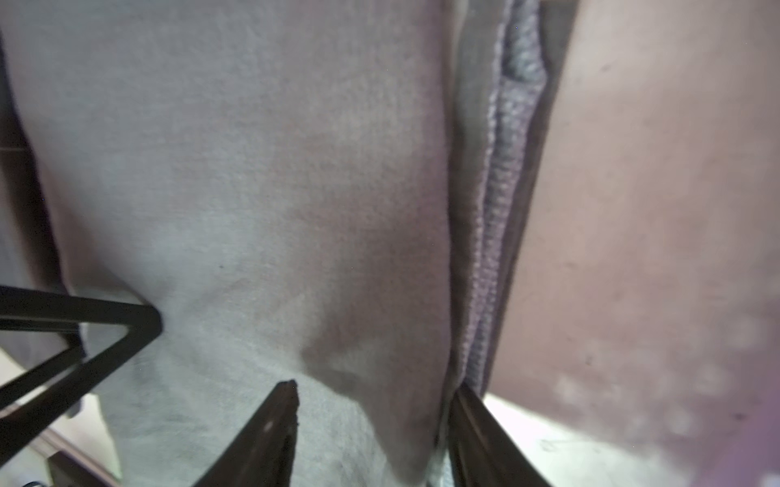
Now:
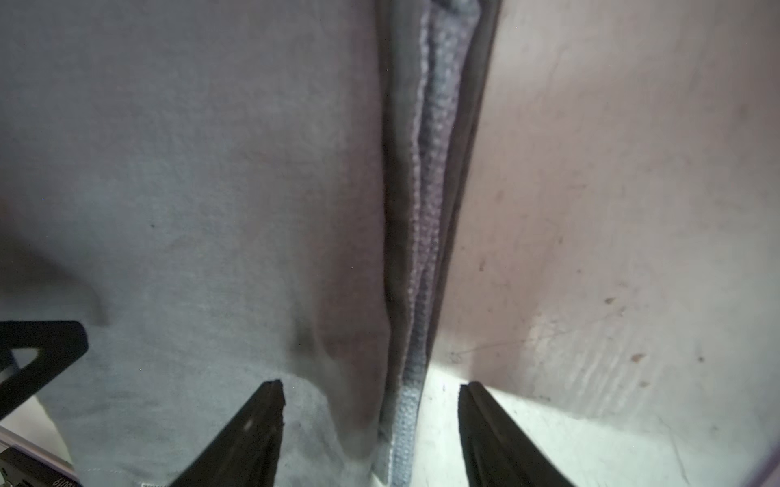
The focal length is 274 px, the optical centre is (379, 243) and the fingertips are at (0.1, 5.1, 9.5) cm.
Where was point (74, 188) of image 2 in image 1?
[154, 236]
